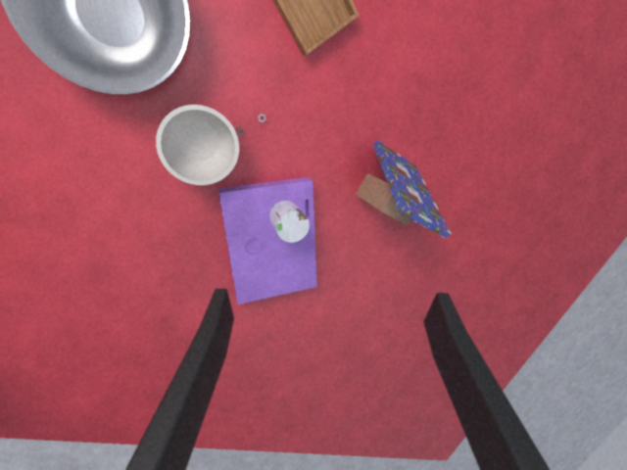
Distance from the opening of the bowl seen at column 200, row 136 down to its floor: 45 mm
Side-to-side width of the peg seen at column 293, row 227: 46 mm
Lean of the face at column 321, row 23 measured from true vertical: 90°
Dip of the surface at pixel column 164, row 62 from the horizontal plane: 56°
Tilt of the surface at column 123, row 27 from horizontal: 0°
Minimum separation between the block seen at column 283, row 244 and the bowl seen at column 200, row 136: 26 mm
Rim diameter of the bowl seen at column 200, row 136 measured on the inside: 83 mm
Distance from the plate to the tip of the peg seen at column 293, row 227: 47 mm
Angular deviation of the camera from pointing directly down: 31°
